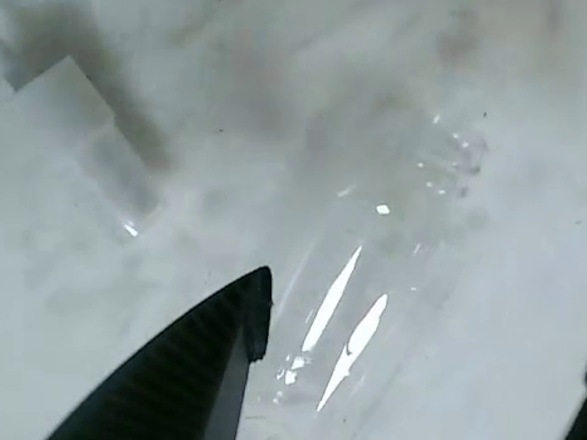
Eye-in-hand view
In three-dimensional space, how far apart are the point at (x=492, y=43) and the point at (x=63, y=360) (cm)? 15.8 centimetres
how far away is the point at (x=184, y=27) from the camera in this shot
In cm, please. 14.4 centimetres
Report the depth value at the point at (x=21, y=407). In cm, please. 19.4 centimetres
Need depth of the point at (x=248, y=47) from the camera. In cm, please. 14.4 centimetres
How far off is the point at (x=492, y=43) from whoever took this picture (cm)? 14.2 centimetres
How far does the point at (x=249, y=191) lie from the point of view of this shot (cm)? 16.0 centimetres
